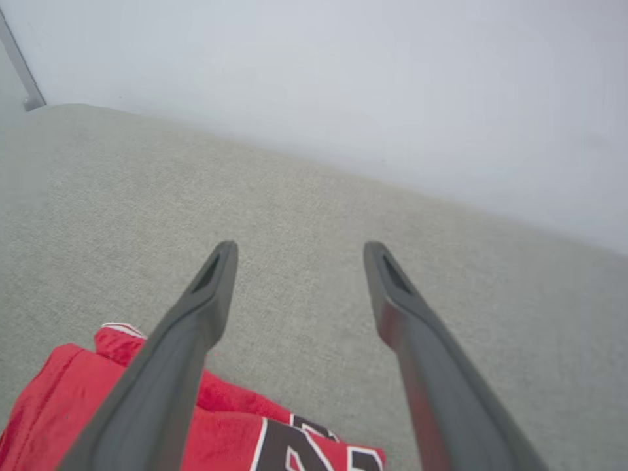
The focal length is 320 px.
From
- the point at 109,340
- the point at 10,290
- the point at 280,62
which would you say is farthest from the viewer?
the point at 280,62

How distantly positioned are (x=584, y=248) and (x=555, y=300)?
122 millimetres

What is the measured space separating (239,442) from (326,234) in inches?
8.32

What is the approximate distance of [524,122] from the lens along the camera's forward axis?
462mm

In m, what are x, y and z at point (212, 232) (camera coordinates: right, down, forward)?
(-0.108, -0.003, 0.332)

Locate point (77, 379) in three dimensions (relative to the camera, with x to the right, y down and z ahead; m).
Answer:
(-0.146, 0.089, 0.185)

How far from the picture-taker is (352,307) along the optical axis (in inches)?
11.16

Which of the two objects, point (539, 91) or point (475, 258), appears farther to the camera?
point (539, 91)

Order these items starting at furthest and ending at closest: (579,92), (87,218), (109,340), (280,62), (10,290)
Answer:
(280,62)
(579,92)
(87,218)
(10,290)
(109,340)

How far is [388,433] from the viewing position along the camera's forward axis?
0.217 metres

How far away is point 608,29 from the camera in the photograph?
0.366m

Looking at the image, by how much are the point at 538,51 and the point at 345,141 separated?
296 millimetres

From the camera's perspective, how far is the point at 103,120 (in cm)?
51.6

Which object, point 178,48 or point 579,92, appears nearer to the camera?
point 579,92

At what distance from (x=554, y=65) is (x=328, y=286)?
410 mm

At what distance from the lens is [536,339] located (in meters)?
0.280

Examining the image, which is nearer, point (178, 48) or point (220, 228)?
point (220, 228)

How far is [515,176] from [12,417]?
63.3cm

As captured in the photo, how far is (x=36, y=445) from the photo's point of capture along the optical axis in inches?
6.57

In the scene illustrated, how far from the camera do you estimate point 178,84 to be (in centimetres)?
64.2

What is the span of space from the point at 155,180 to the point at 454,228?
367 millimetres

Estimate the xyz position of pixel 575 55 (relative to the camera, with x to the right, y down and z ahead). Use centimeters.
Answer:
(32.4, -22.2, 39.4)

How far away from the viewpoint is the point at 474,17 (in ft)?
1.337
